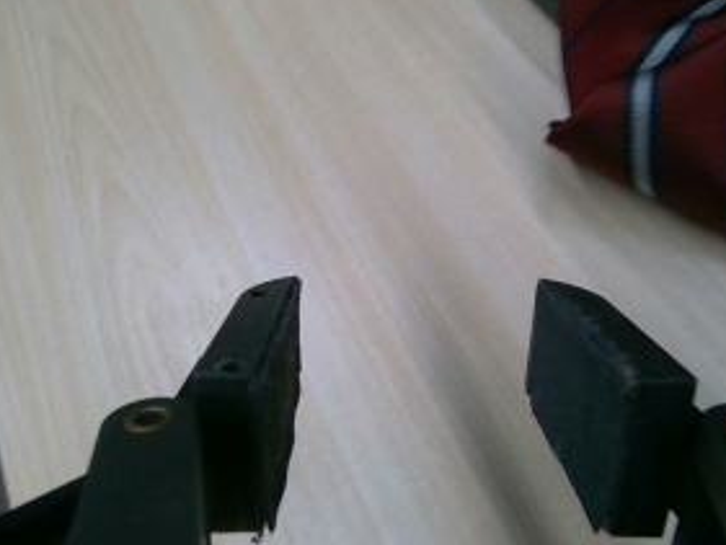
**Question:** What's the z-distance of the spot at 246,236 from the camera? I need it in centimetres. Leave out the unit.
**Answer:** 18.6

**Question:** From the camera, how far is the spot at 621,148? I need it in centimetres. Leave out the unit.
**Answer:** 13.8

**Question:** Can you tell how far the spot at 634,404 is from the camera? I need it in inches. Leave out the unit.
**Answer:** 2.7

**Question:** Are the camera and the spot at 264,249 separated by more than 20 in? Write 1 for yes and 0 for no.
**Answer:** 0

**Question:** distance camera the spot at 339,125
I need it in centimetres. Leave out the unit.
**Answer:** 19.0

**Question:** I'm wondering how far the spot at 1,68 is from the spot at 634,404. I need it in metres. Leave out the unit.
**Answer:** 0.279

